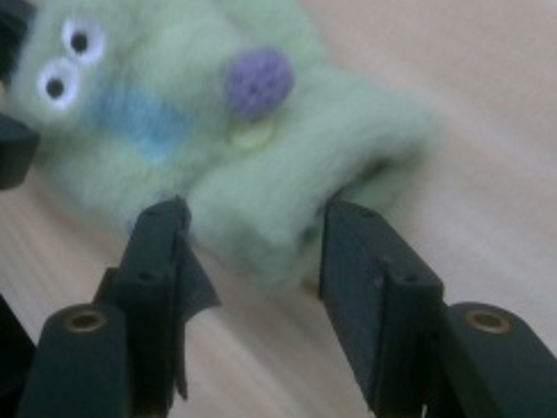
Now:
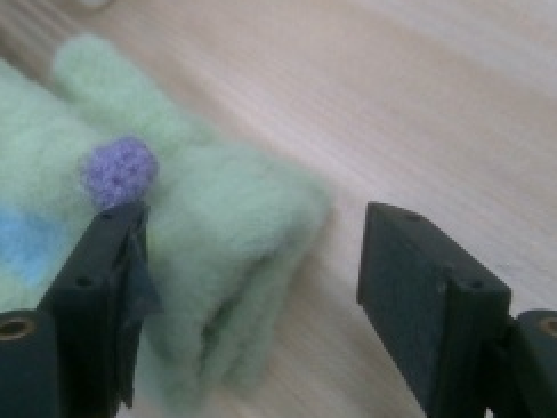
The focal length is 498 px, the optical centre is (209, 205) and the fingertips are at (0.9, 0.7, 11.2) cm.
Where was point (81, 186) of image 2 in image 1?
[219, 87]
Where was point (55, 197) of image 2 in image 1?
[194, 93]
